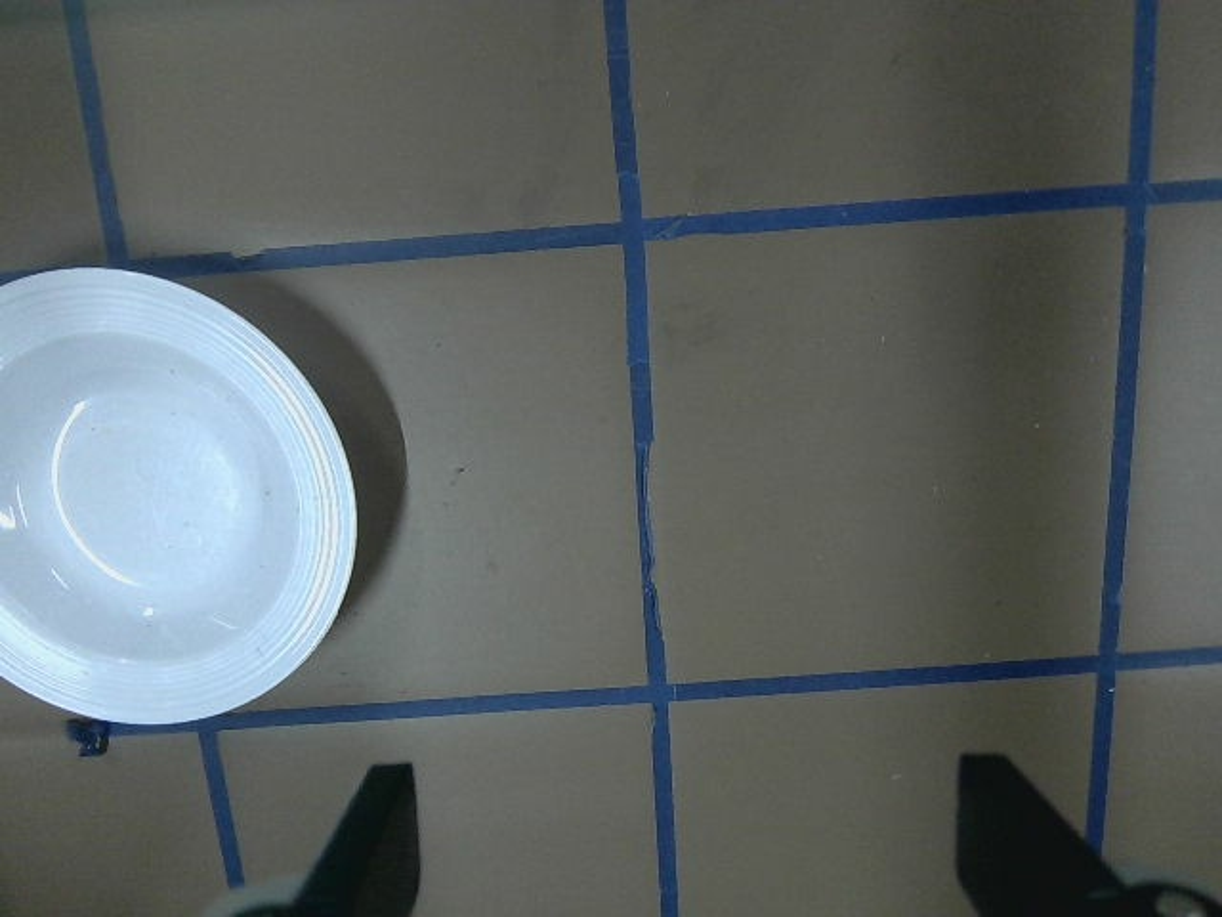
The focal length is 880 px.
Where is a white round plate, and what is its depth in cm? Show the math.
Pixel: (163, 522)
Edges: (178, 285), (178, 723)
Span in pixels = 723 - 285 = 438 px
True span: about 21.7 cm
Depth = focal length * true span / span in pixels = 880 * 21.7 / 438 = 43.6 cm
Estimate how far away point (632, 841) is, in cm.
49.1
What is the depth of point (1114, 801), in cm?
48.5
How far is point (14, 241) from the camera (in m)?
0.416
